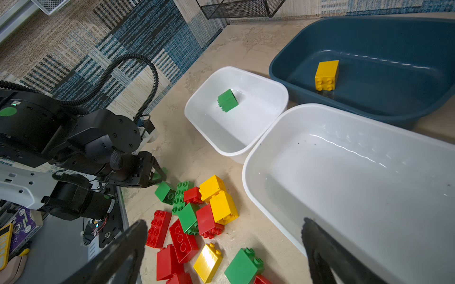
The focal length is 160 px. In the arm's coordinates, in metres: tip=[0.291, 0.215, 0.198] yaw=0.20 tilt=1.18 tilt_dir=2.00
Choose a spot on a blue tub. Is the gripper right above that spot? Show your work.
Blue tub: at (395, 54)
Where the gripper would land: (285, 253)
Offset right in the image: about 0.239 m
Offset up in the image: about 0.243 m
Image right, in the arm's axes = (cos(yaw), sin(yaw)) = (cos(0.20), sin(0.20)) = (0.980, 0.199)
Image up, in the arm's axes = (-sin(yaw), cos(yaw)) = (-0.199, 0.980)
Move = offset right * image right + offset up * image up = 0.239 * (0.980, 0.199) + 0.243 * (-0.199, 0.980) = (0.186, 0.286) m
New position = tip + move = (0.291, 0.215) + (0.186, 0.286) = (0.477, 0.501) m
Distance to move = sqrt(0.186^2 + 0.286^2) = 0.341 m
Lined up (within 0.02 m)? 0.341 >= 0.02, so no
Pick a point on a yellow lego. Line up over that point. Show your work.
Yellow lego: at (326, 76)
Where the gripper would land: (285, 253)
Offset right in the image: about 0.137 m
Offset up in the image: about 0.244 m
Image right, in the arm's axes = (cos(yaw), sin(yaw)) = (cos(0.20), sin(0.20)) = (0.980, 0.199)
Image up, in the arm's axes = (-sin(yaw), cos(yaw)) = (-0.199, 0.980)
Move = offset right * image right + offset up * image up = 0.137 * (0.980, 0.199) + 0.244 * (-0.199, 0.980) = (0.086, 0.266) m
New position = tip + move = (0.291, 0.215) + (0.086, 0.266) = (0.377, 0.481) m
Distance to move = sqrt(0.086^2 + 0.266^2) = 0.280 m
Lined up before the move (within 0.02 m)? 0.280 >= 0.02, so no
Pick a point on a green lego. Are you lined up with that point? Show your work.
Green lego: at (228, 103)
Where the gripper would land: (285, 253)
Offset right in the image: about -0.067 m
Offset up in the image: about 0.299 m
Image right, in the arm's axes = (cos(yaw), sin(yaw)) = (cos(0.20), sin(0.20)) = (0.980, 0.199)
Image up, in the arm's axes = (-sin(yaw), cos(yaw)) = (-0.199, 0.980)
Move = offset right * image right + offset up * image up = -0.067 * (0.980, 0.199) + 0.299 * (-0.199, 0.980) = (-0.125, 0.280) m
New position = tip + move = (0.291, 0.215) + (-0.125, 0.280) = (0.166, 0.495) m
Distance to move = sqrt((-0.125)^2 + 0.280^2) = 0.307 m
Lined up (within 0.02 m)? 0.307 >= 0.02, so no
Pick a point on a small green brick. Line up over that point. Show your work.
Small green brick: at (187, 215)
Where the gripper would land: (285, 253)
Offset right in the image: about -0.159 m
Offset up in the image: about 0.059 m
Image right, in the arm's axes = (cos(yaw), sin(yaw)) = (cos(0.20), sin(0.20)) = (0.980, 0.199)
Image up, in the arm's axes = (-sin(yaw), cos(yaw)) = (-0.199, 0.980)
Move = offset right * image right + offset up * image up = -0.159 * (0.980, 0.199) + 0.059 * (-0.199, 0.980) = (-0.168, 0.026) m
New position = tip + move = (0.291, 0.215) + (-0.168, 0.026) = (0.123, 0.241) m
Distance to move = sqrt((-0.168)^2 + 0.026^2) = 0.170 m
Lined up before the move (within 0.02 m)? 0.170 >= 0.02, so no
